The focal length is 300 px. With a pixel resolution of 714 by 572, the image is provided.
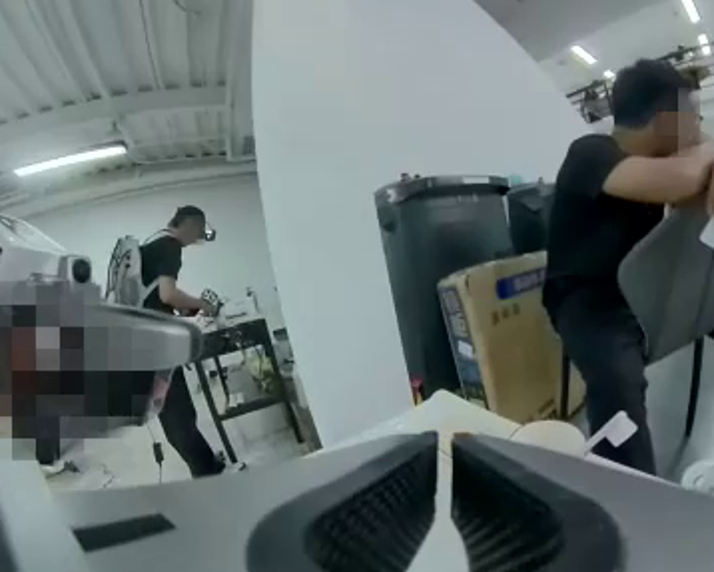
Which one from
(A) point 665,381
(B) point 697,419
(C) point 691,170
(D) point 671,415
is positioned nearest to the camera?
(C) point 691,170

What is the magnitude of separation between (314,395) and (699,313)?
1001 millimetres

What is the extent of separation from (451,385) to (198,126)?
3585mm

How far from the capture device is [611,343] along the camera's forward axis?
0.493 m

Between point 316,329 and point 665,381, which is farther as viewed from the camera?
point 665,381

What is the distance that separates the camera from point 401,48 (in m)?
1.719

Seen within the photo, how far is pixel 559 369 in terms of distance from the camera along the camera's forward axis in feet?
3.097

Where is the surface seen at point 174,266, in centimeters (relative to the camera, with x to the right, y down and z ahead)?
(-97.2, -10.1, 157.6)

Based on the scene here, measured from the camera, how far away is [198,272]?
3.597 meters

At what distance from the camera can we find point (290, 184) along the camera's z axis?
690mm

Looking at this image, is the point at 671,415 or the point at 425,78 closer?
the point at 671,415

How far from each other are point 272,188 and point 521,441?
0.717 metres

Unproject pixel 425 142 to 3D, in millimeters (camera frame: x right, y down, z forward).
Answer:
(390, -893, 1723)

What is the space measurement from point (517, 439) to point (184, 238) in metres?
1.868

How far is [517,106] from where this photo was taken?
2059 millimetres

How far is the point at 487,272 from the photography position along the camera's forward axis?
86.6 centimetres

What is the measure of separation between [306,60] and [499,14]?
5767 millimetres

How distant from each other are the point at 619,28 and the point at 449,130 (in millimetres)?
5585

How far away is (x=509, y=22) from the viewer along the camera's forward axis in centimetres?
389.2

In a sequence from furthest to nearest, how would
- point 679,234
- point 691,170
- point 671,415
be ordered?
point 671,415, point 679,234, point 691,170

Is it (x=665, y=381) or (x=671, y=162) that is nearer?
(x=671, y=162)

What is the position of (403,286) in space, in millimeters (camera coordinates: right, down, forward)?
(166, 0, 1075)

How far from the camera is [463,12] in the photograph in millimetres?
1960
